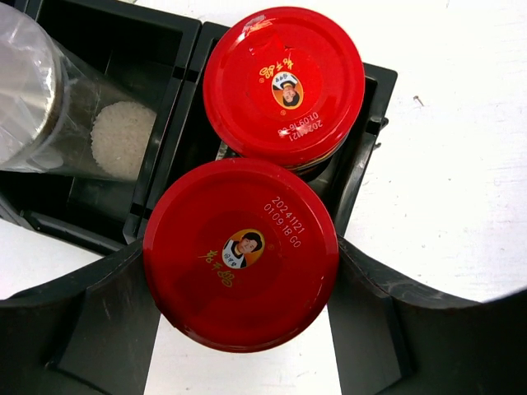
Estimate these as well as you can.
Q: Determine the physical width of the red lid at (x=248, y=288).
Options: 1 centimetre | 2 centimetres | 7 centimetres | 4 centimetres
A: 7 centimetres
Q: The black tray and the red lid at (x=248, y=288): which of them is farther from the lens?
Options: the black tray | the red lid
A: the black tray
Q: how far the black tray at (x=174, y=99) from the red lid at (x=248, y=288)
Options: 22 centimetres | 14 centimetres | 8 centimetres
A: 14 centimetres
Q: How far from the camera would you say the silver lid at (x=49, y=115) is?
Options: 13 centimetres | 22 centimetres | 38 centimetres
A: 13 centimetres
